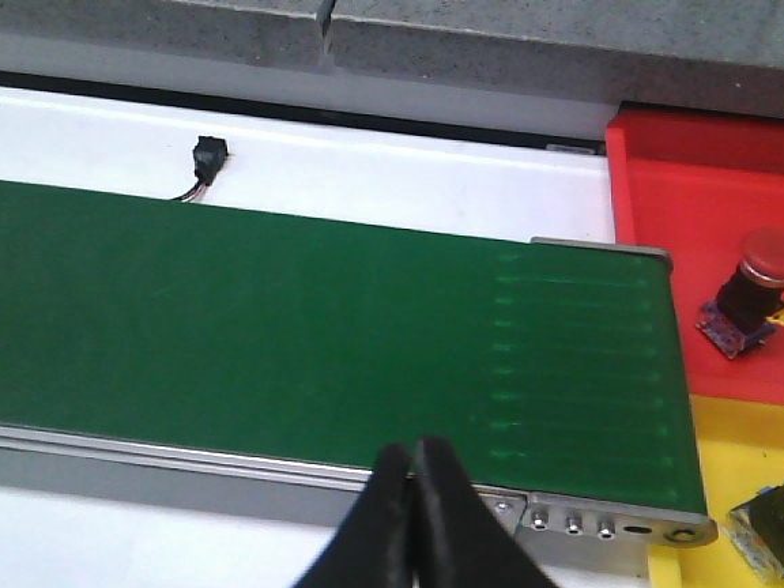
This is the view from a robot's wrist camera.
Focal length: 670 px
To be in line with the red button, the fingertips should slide 194 millimeters right.
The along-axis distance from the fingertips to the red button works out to 258 millimeters.
